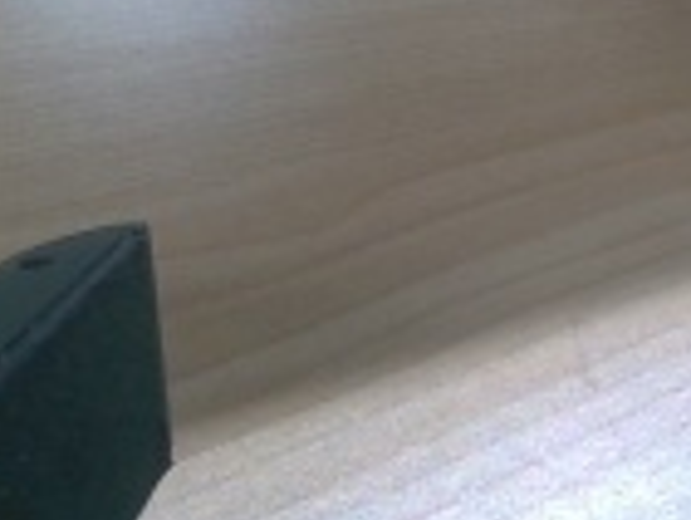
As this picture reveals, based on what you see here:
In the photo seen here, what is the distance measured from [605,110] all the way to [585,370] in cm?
7.0

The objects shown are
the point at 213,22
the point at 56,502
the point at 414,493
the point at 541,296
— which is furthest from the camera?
the point at 213,22

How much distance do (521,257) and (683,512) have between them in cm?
5.5

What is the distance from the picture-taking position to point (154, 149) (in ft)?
0.668

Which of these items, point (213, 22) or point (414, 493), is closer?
point (414, 493)

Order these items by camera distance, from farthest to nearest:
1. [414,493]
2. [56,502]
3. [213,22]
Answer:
1. [213,22]
2. [414,493]
3. [56,502]

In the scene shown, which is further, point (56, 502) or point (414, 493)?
point (414, 493)

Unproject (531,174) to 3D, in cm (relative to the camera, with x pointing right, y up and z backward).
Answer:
(3.8, 1.7, -21.0)

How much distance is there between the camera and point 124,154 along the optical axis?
202mm

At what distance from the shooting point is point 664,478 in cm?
16.7

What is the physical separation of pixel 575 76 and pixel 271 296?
92 millimetres

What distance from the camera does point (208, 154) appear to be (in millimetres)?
205

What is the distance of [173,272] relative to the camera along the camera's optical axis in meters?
0.186

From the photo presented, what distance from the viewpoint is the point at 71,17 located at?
226mm

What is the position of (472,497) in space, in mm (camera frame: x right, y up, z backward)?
(20, -36, -163)

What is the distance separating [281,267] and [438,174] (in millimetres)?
39

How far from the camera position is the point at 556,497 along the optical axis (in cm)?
16.4

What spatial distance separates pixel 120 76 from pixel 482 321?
0.286ft

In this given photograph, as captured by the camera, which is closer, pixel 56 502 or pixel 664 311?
pixel 56 502

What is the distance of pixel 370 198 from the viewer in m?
0.201

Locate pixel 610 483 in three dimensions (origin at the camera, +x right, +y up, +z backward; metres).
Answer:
(0.042, -0.035, -0.166)

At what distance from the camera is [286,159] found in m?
0.205

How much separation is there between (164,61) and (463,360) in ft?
0.293
